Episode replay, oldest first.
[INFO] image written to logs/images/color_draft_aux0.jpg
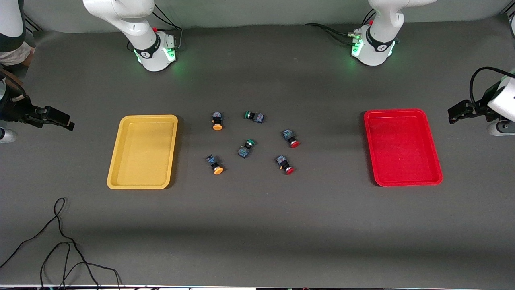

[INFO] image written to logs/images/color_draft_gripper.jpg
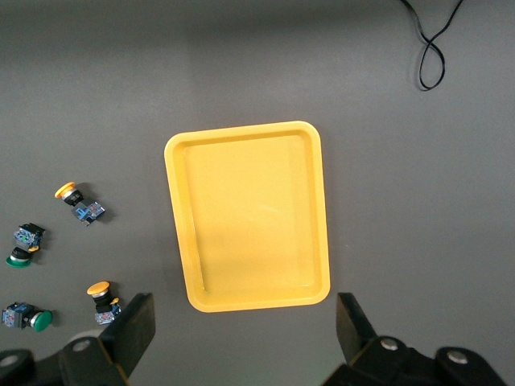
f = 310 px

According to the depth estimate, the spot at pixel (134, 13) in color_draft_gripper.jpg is 0.52 metres from the camera.
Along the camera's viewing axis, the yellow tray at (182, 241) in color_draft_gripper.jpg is 0.56 metres out.
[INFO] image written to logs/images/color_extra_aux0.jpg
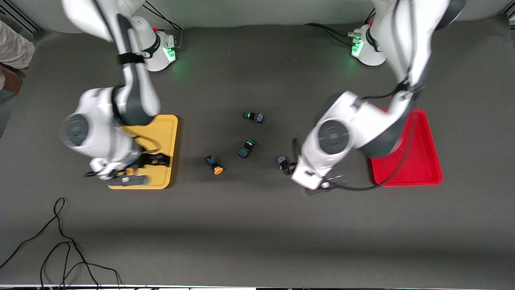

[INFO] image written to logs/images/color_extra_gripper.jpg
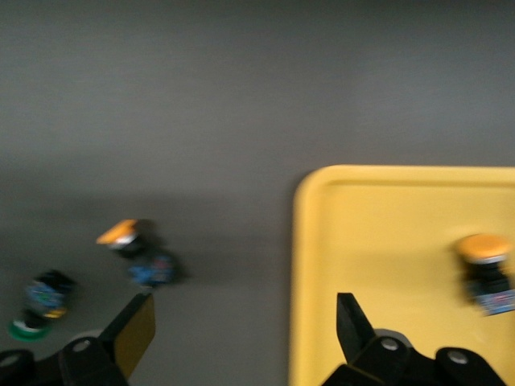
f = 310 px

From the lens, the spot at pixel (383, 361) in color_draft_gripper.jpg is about 0.10 metres away.
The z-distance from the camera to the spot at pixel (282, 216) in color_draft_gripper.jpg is 0.57 metres.
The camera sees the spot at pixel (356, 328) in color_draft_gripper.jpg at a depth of 0.12 metres.
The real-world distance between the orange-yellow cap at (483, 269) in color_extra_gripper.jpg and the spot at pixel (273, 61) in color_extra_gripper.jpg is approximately 0.30 metres.
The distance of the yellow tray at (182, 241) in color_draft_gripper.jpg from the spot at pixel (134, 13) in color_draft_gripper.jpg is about 0.40 metres.
